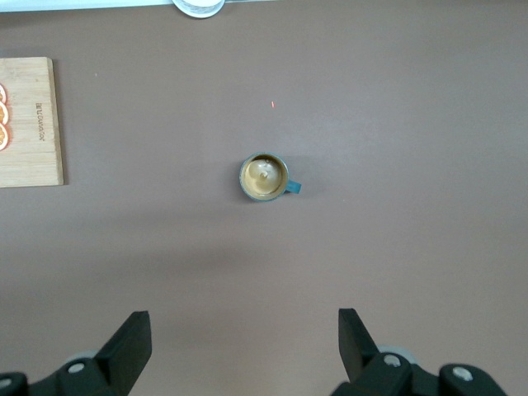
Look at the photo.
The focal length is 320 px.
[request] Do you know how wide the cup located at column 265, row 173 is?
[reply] Approximately 9.1 centimetres.
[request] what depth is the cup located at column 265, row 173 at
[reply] Approximately 61.6 centimetres.
